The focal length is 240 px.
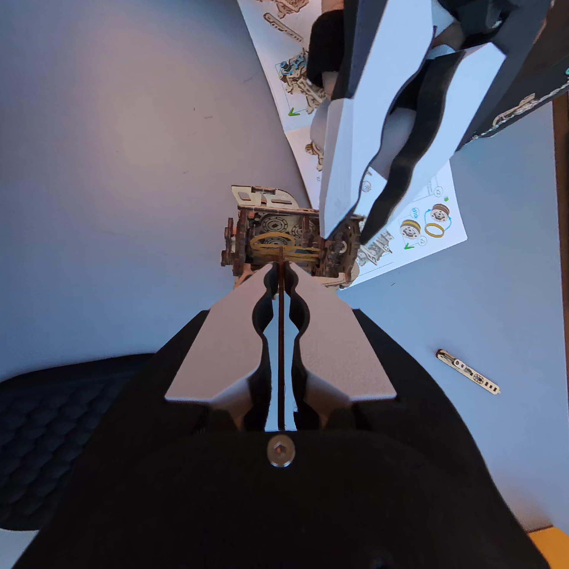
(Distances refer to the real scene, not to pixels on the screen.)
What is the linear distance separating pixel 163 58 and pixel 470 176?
0.300 meters

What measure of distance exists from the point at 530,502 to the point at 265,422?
31.9cm

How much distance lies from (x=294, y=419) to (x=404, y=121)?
249mm

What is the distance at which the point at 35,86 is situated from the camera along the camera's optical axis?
189 mm

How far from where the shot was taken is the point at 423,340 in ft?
0.796

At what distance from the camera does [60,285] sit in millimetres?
199

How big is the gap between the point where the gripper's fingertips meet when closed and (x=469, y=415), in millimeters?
268

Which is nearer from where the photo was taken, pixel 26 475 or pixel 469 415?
pixel 26 475

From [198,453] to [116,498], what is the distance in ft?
0.048

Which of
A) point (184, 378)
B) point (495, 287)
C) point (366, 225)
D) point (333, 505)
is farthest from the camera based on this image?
point (495, 287)

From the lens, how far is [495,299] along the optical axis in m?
0.249

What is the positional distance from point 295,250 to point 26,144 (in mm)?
232

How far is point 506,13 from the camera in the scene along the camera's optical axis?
101 millimetres

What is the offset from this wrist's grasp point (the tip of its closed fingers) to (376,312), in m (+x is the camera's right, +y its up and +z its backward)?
(0.092, -0.041, -0.082)

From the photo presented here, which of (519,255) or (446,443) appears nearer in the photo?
(446,443)

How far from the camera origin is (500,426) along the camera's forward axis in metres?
0.258

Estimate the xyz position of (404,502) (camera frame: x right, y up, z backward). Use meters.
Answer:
(0.022, -0.039, -0.043)

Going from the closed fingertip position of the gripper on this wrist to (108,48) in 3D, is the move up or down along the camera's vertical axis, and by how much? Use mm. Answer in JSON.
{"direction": "up", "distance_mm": 178}

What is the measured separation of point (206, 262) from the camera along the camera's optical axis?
213 millimetres

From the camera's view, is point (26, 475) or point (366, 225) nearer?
point (366, 225)

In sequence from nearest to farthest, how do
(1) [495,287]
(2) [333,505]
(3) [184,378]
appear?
(2) [333,505]
(3) [184,378]
(1) [495,287]

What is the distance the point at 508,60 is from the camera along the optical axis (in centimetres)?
11.0

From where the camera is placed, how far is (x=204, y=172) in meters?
0.208

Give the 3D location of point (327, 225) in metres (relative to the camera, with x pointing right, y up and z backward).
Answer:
(0.023, 0.032, -0.132)

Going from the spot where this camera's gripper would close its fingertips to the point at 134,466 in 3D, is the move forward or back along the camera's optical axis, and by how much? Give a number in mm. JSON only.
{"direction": "back", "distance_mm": 105}

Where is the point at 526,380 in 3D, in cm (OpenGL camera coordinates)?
(26.3, -10.4, -25.9)

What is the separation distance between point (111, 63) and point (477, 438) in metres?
0.494
